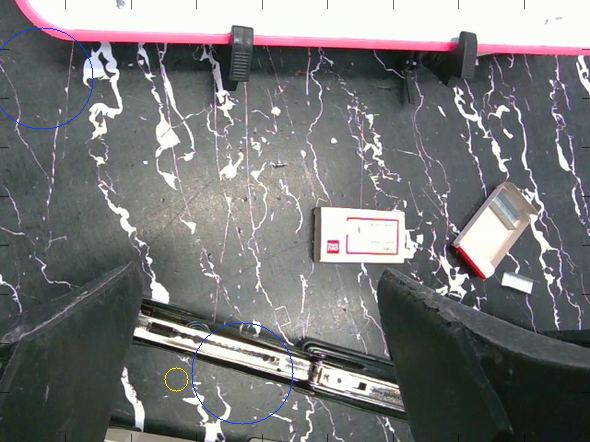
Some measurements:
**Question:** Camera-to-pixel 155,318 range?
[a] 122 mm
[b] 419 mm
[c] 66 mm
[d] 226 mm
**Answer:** [d]

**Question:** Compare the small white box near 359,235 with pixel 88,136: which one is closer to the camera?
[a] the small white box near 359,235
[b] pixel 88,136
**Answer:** [b]

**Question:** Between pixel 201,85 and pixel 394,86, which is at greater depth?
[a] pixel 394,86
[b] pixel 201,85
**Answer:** [a]

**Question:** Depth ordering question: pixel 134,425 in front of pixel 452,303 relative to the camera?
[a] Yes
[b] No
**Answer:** [b]

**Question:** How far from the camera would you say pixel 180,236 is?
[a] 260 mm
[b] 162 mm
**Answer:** [a]

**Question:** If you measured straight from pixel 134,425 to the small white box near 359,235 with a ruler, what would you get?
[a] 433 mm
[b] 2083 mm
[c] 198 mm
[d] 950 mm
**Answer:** [c]

